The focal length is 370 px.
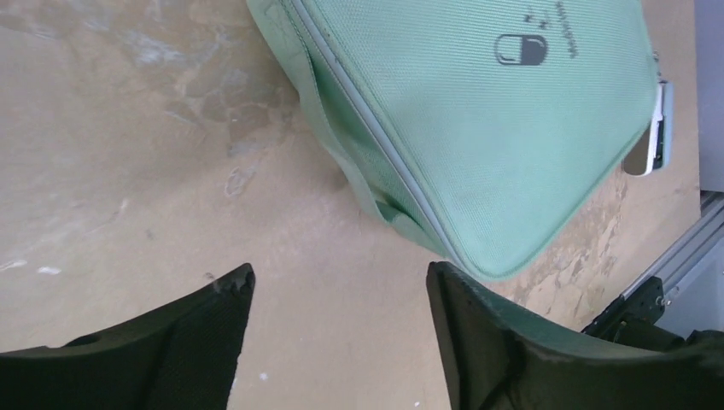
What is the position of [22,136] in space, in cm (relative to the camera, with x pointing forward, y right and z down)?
(19.1, -18.2, -3.8)

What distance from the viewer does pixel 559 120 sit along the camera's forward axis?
0.769 feet

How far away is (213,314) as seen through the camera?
107 mm

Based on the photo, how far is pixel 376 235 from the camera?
30.2 centimetres

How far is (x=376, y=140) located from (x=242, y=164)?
0.345 feet

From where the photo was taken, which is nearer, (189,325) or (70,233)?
(189,325)

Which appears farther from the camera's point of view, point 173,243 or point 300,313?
point 300,313

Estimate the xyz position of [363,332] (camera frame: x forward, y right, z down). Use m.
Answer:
(0.315, -0.004, 0.106)

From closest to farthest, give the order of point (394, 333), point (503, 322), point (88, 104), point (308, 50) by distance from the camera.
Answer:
point (503, 322) < point (308, 50) < point (88, 104) < point (394, 333)

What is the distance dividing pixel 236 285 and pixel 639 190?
1.725ft

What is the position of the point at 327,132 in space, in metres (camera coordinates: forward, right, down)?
(0.207, -0.023, -0.043)

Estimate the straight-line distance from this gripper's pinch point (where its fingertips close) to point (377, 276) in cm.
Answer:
16.6

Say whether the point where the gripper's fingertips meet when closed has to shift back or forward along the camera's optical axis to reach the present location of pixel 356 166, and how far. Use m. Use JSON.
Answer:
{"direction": "forward", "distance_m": 0.070}

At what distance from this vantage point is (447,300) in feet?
0.454

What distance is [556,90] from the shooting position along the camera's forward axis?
227 millimetres

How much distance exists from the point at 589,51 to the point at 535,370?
237mm

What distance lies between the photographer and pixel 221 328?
11.3 centimetres

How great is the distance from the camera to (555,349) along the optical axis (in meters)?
0.065

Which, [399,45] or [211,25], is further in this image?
[211,25]

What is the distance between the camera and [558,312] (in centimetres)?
43.9

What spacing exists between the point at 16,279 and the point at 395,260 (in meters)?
0.247

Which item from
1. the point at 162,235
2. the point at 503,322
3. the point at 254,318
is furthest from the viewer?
the point at 254,318

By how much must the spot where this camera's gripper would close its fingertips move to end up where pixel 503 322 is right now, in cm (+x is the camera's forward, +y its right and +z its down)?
(-6.1, 4.0, 0.2)

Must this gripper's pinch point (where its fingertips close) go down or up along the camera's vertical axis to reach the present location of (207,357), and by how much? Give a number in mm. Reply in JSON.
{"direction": "down", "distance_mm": 17}

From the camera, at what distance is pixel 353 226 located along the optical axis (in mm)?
290

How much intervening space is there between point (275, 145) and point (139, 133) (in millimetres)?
80

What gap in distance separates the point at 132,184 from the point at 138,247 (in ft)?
0.129
